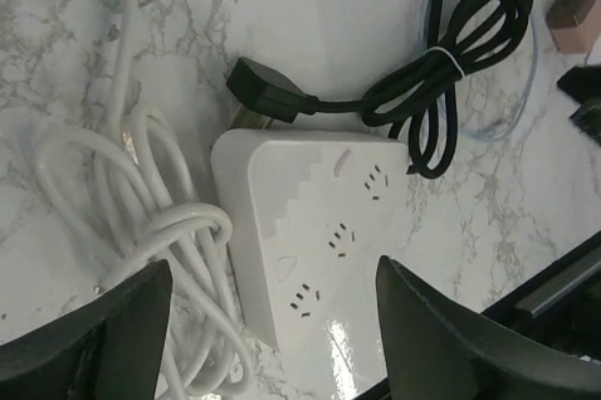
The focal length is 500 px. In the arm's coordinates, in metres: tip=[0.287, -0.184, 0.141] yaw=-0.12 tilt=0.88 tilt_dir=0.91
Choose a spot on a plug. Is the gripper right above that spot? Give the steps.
Plug: at (576, 16)
Where the gripper would land: (166, 222)
Gap right in the image ≈ 0.360 m
Gap up in the image ≈ 0.134 m
Image right, in the arm's axes = (cos(yaw), sin(yaw)) = (cos(-0.12), sin(-0.12)) = (0.993, -0.120)
Image up, in the arm's axes = (-sin(yaw), cos(yaw)) = (0.120, 0.993)
Move = gap right · image right + gap up · image up = 0.360 · (0.993, -0.120) + 0.134 · (0.120, 0.993) = (0.374, 0.090) m
Target = tip + move = (0.287, -0.184) + (0.374, 0.090) = (0.661, -0.094) m
Distance to move = √(0.374² + 0.090²) = 0.385 m
Lined up (within 0.02 m)? 0.385 ≥ 0.02, so no
